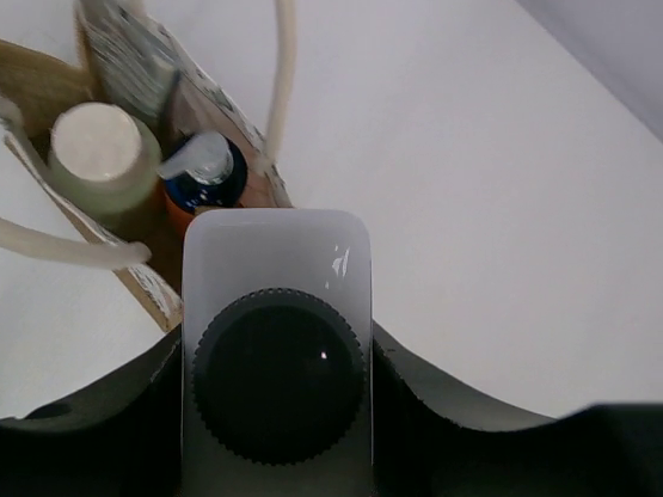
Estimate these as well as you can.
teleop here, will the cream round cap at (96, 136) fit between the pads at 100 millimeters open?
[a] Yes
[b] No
[a] Yes
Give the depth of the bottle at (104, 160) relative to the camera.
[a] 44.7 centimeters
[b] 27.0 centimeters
[b] 27.0 centimeters
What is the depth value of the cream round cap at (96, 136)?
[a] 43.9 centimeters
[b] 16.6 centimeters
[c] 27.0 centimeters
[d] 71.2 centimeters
[c] 27.0 centimeters
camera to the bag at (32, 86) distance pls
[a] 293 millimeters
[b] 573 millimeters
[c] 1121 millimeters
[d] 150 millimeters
[a] 293 millimeters
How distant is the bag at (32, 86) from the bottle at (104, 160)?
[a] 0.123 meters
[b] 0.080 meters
[b] 0.080 meters
